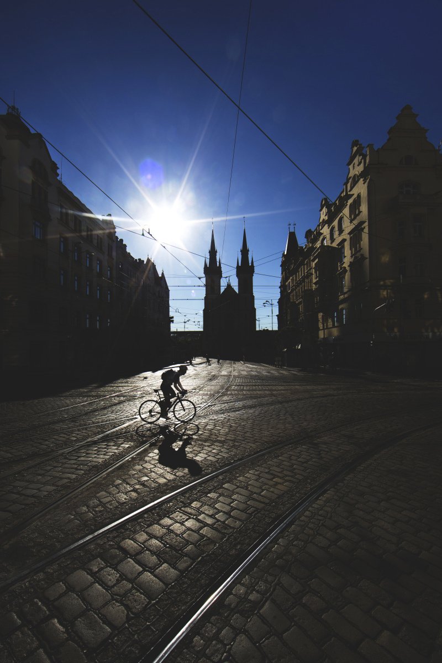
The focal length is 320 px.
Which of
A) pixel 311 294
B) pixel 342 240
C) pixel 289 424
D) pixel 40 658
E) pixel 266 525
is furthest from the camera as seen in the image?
pixel 311 294

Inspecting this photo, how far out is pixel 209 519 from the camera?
11.6ft

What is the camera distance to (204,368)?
1457 inches

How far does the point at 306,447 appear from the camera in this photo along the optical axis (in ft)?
20.1

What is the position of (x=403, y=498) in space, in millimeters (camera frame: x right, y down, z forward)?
(2309, 2120, 4047)

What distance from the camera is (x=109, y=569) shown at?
2.75 meters

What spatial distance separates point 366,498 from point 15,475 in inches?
195

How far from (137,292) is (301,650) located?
53.2 metres

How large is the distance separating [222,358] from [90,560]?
7715 cm

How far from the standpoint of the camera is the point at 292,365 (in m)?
42.3

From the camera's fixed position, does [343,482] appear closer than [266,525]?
No

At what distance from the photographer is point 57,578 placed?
2.64m

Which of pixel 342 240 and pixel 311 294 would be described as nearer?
pixel 342 240

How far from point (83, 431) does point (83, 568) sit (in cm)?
503

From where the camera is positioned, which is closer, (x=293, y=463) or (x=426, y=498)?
(x=426, y=498)

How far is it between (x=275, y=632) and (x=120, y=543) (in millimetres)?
1677

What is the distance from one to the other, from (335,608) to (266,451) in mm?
3529

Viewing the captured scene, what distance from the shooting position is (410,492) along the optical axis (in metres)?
4.24

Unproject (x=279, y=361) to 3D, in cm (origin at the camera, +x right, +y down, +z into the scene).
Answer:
(751, 388, 4112)

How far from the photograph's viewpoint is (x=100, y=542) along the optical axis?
3.13 meters

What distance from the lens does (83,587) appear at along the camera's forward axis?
8.35 feet

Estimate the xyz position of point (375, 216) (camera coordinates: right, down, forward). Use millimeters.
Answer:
(13431, -9936, 27656)

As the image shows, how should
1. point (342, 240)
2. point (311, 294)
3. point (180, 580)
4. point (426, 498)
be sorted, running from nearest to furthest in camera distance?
point (180, 580) < point (426, 498) < point (342, 240) < point (311, 294)
